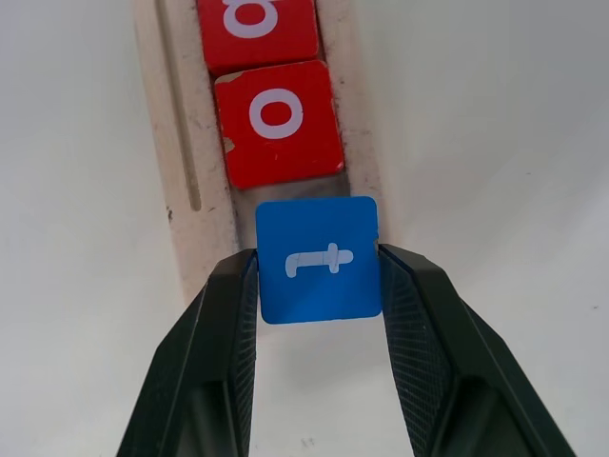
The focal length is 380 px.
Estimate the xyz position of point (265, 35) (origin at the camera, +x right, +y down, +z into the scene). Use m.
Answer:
(-0.009, -0.053, 0.104)

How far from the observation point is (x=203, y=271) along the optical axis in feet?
0.355

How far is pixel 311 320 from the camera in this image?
0.095m

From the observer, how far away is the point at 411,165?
4.58 inches

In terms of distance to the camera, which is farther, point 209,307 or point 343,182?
point 343,182

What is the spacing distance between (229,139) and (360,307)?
0.187ft

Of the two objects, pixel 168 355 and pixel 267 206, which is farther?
pixel 267 206

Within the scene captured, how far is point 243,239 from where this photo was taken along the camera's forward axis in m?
0.111

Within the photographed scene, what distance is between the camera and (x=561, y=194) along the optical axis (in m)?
0.121

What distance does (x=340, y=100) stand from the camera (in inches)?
4.32

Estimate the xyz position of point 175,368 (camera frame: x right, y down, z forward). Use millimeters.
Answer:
(-20, 23, 61)

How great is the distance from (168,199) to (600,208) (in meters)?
0.136

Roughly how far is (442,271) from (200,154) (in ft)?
0.235

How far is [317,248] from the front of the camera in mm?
94

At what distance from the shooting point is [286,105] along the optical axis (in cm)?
10.3

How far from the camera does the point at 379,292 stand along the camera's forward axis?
0.095 m

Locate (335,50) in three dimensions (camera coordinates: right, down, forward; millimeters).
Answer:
(11, -51, 109)

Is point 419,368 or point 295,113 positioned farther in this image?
point 295,113

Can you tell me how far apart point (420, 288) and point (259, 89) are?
0.068 m

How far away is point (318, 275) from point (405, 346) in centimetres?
2.7

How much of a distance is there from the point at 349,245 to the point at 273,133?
0.037 meters
